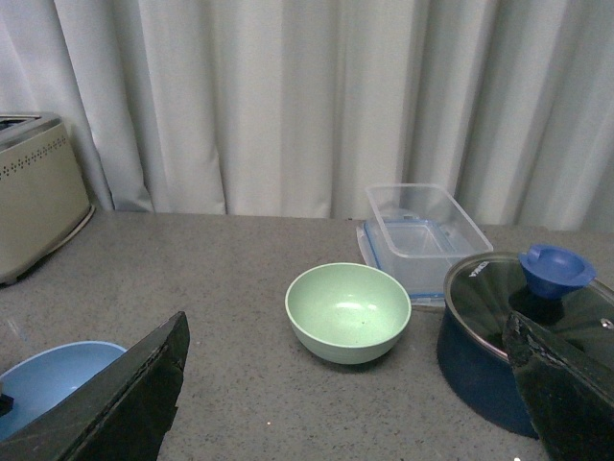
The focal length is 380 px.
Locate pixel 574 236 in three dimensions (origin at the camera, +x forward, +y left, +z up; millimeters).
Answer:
(646, -455, -3)

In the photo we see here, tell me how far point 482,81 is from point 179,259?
0.55 meters

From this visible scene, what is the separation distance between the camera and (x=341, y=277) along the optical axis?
0.48 m

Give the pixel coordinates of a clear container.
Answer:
[421,226]

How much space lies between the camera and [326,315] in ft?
1.52

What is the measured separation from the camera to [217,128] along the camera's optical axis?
64.3 cm

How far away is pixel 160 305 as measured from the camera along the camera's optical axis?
49.6 centimetres

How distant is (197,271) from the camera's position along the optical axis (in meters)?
0.56

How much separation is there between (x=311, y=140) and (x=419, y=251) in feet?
0.82

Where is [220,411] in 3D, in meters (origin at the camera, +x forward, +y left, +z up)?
(0.363, 0.083, -0.169)

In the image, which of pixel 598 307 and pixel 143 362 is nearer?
pixel 143 362

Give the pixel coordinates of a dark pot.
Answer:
[489,366]

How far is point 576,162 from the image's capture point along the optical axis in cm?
62.2

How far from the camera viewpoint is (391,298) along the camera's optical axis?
44.7 cm

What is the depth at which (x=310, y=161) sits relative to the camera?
647 mm

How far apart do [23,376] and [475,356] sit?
0.41 m

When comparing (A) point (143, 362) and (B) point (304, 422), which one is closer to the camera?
(A) point (143, 362)

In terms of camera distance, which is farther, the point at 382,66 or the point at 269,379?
the point at 382,66

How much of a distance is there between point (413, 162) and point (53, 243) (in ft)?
1.99
